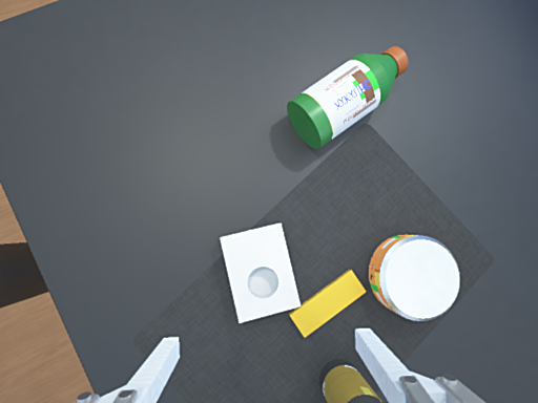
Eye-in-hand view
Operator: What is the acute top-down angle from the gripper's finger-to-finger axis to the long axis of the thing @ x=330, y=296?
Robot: Around 32 degrees
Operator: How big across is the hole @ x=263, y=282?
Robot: Around 31 millimeters
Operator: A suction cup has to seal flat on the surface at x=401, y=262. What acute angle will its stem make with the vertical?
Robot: Around 0 degrees
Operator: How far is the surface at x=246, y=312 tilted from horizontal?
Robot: Around 0 degrees
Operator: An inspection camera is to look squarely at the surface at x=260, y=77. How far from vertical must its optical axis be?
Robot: Around 0 degrees
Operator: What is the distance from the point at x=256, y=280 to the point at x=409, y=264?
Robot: Around 154 millimeters
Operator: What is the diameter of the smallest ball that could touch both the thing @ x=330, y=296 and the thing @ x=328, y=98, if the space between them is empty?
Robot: Around 135 millimeters
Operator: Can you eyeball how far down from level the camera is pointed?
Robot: Around 83 degrees
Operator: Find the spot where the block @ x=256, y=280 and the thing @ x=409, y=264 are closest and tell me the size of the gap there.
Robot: Around 81 millimeters
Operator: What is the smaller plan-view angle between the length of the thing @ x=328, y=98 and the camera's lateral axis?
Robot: Around 36 degrees
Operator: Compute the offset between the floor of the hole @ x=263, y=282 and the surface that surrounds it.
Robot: Around 16 millimeters
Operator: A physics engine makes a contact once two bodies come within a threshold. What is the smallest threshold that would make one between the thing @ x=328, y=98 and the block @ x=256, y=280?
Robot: Around 87 millimeters
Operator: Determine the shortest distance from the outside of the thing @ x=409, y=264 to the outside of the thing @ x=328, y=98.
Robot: Around 124 millimeters
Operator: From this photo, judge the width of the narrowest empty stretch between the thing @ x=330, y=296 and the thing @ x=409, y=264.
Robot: Around 7 millimeters
